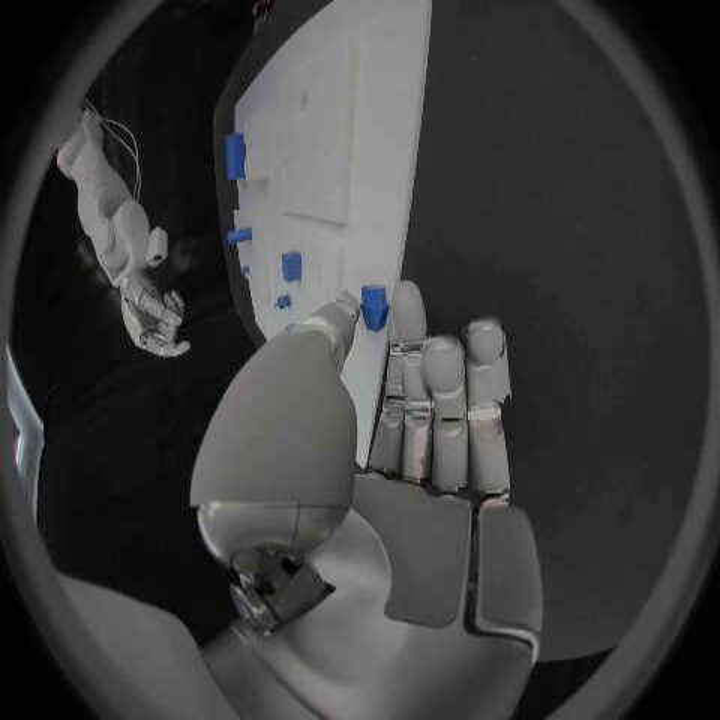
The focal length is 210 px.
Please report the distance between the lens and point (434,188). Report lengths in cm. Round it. ~10 cm
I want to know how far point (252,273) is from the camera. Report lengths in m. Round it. ~0.34 m
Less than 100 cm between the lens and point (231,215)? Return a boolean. true
